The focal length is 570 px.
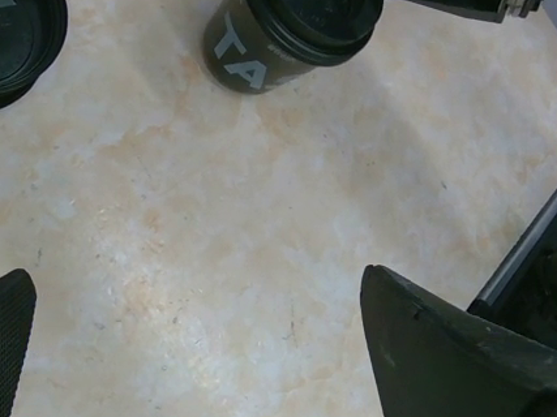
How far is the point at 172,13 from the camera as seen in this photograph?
38.8cm

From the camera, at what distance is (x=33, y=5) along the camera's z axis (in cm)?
28.1

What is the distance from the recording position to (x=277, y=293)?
0.381m

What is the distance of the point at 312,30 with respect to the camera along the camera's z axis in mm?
313

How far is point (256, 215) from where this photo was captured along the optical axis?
1.269ft

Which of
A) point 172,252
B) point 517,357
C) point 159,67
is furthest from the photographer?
point 159,67

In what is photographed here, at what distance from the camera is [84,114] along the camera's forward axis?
1.098 feet

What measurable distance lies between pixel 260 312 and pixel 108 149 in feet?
0.470

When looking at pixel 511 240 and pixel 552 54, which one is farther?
pixel 552 54

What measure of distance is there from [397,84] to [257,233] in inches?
7.90

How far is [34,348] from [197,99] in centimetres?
19.3

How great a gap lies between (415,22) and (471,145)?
121 millimetres

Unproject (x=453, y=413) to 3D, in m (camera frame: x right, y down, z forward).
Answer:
(0.029, 0.035, 0.100)

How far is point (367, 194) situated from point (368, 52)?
126mm

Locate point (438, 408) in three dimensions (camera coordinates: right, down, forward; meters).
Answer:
(0.028, 0.036, 0.106)

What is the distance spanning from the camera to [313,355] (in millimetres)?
386

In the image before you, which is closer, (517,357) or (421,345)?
(517,357)

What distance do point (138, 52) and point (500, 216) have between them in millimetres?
345

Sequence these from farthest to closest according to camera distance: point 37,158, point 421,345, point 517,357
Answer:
1. point 37,158
2. point 421,345
3. point 517,357

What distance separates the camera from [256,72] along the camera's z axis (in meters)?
0.362

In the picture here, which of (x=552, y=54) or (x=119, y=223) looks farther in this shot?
(x=552, y=54)

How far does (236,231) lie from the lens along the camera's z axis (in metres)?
0.375

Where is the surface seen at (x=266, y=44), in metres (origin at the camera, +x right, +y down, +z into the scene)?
(-0.008, -0.093, 0.321)
